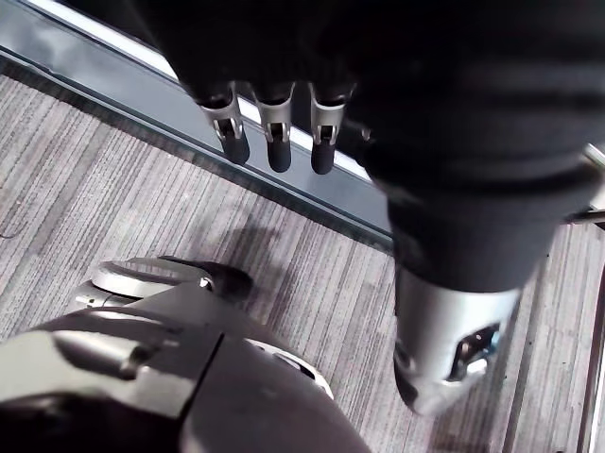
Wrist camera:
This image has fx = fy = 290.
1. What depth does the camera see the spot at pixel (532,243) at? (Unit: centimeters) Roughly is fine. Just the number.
7
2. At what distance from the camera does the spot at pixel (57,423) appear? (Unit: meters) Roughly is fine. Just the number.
0.08
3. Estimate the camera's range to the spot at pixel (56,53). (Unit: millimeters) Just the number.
406
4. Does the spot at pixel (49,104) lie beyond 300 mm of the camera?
yes
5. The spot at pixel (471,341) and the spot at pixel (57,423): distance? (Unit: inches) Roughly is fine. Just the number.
5
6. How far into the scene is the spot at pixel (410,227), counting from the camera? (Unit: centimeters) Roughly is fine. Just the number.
8
